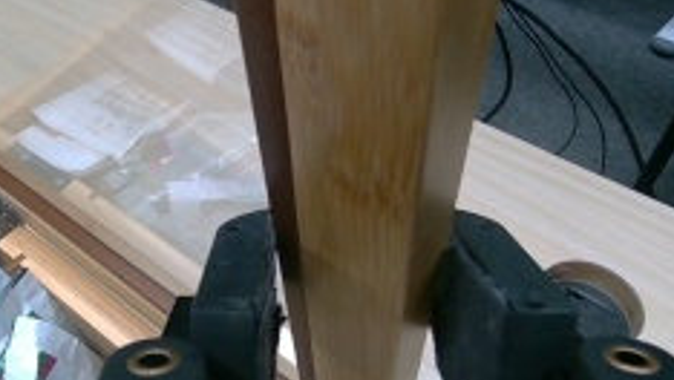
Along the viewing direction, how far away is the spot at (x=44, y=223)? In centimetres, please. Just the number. 22.5
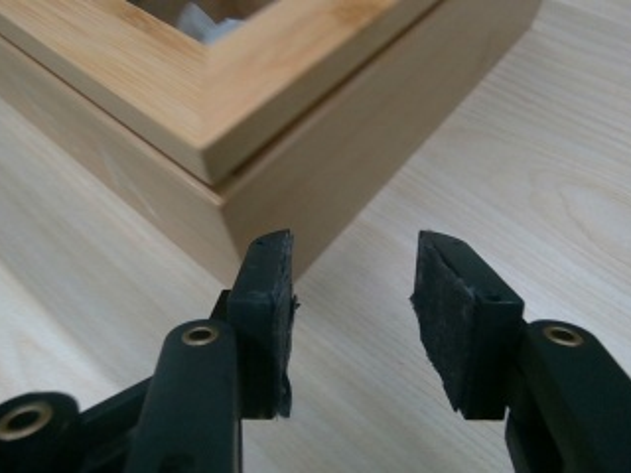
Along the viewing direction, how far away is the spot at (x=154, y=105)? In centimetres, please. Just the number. 9.0
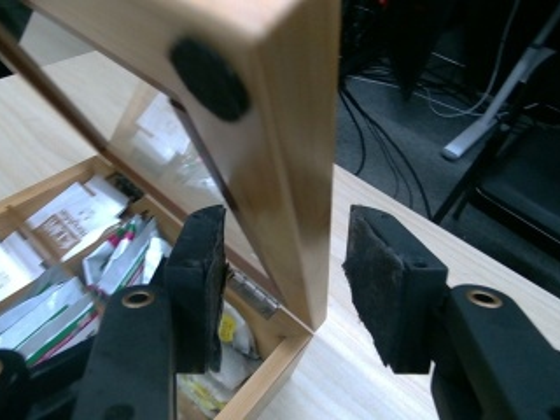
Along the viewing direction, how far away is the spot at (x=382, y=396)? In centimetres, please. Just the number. 29.5
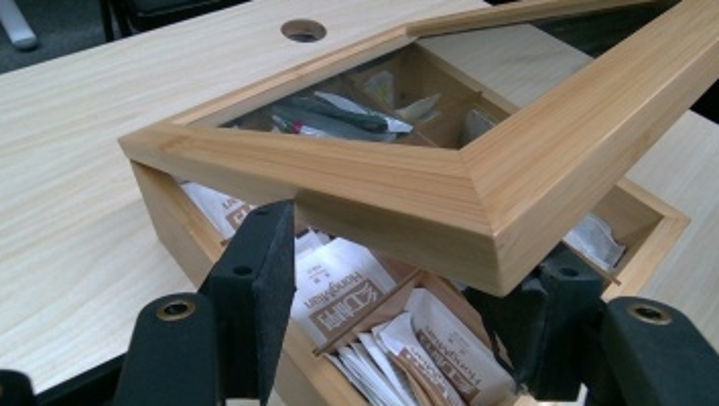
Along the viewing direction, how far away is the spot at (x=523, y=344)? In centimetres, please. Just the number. 8.1
